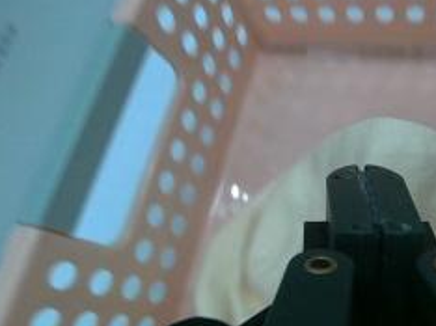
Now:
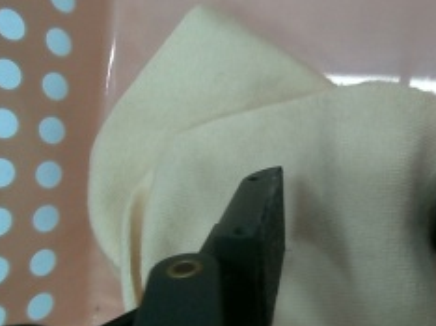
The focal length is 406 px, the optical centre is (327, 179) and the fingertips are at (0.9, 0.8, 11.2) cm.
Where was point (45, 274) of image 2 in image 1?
out of view
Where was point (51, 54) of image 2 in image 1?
[192, 173]
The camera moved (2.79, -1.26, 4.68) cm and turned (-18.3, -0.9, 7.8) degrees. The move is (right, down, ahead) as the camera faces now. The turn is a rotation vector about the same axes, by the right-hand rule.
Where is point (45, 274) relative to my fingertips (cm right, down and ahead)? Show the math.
In image 1: out of view, so can't triangulate
Estimated depth ≈ 13.6 cm
Right of the camera ≈ -9.6 cm
Down from the camera ≈ 3.2 cm
From the fingertips = (right, down, depth) - fingertips = (-9.6, 3.2, 13.6) - (0.9, 0.8, 11.2) = (-10.5, 2.4, 2.4) cm
Would closing now pinch that exact spot? no
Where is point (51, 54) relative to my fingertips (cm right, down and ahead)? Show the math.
In image 1: (192, 173)
Lens distortion: small
Without the rotation = (192, 173) rotated by (18.3, 0.9, -7.8) degrees = (184, 58)
Disparity in x = 184 - 51 = 133 px
Pixels from centre = 184 - 327 = -143 px
Depth = (focal length × move right - pixels from centre × move ahead) / disparity = (406 × 2.79 - (-143) × 4.68) / 133 = (1132.74 - (-669.24)) / 133 = 1801.98 / 133 = 13.5 cm
Right of the camera = (x - centre x) × depth / focal length = (51 - 327) × 13.5 / 406 = -9.2 cm
Down from the camera = (y - centre y) × depth / focal length = (54 - 179) × 13.5 / 406 = -4.2 cm
From the fingertips = (right, down, depth) - fingertips = (-9.2, -4.2, 13.5) - (0.9, 0.8, 11.2) = (-10.1, -5.0, 2.3) cm
Would closing now pinch that exact spot? no
